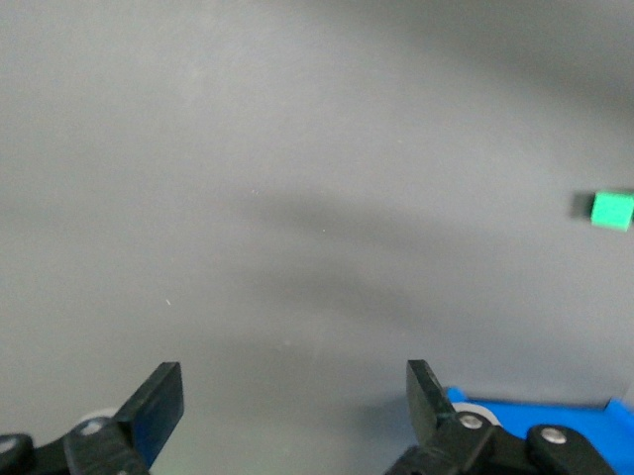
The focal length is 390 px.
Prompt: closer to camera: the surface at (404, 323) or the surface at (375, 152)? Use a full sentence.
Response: Measured from the camera, the closer of the surface at (404, 323) and the surface at (375, 152) is the surface at (375, 152).

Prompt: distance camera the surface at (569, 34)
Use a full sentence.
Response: As far as I can tell, the surface at (569, 34) is 16.5 in from the camera.

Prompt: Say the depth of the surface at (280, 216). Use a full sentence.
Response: Seen from the camera, the surface at (280, 216) lies at a depth of 17.8 in.

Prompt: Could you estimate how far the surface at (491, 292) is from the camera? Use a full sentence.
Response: The image puts the surface at (491, 292) at a depth of 20.2 in.

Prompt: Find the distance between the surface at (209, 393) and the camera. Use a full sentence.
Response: The depth of the surface at (209, 393) is 20.4 in.

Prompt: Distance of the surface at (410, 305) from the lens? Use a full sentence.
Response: As far as I can tell, the surface at (410, 305) is 19.9 in from the camera.

